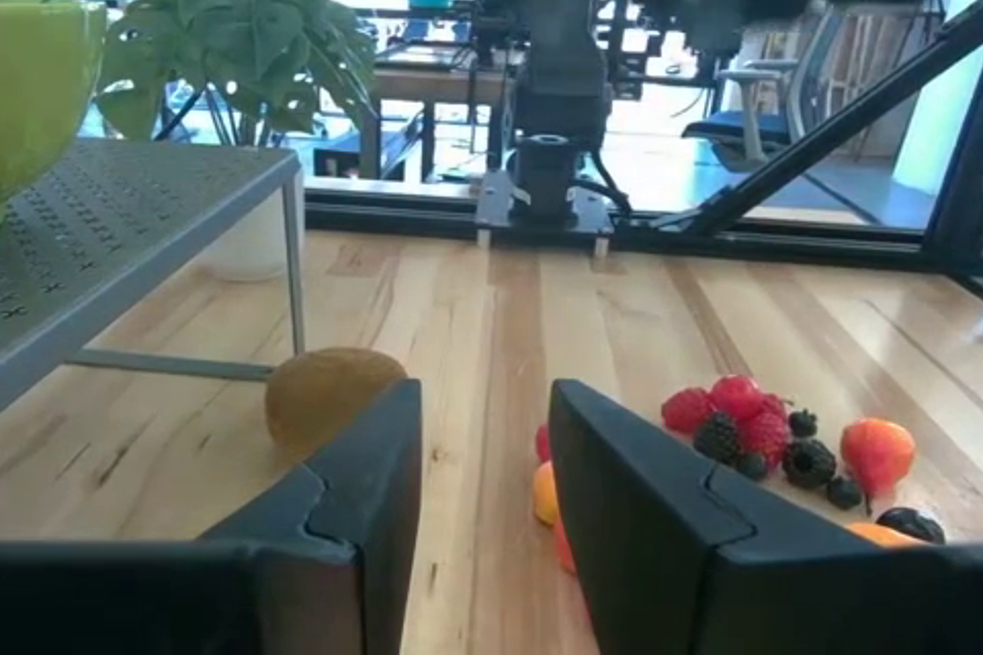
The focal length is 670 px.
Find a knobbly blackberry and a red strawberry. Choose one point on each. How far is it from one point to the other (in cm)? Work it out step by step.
Knobbly blackberry: at (807, 459), depth ≈ 32.1 cm
Red strawberry: at (734, 391), depth ≈ 34.8 cm
Gap in the image plane ≈ 3.8 cm
Depth gap = 34.8 - 32.1 = 2.7 cm
Total distance = √(gap in the image plane² + depth gap²) = √(3.8² + 2.7²) = 4.7 cm
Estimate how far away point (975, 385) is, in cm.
41.5
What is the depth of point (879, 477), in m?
0.316
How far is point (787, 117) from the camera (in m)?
2.734
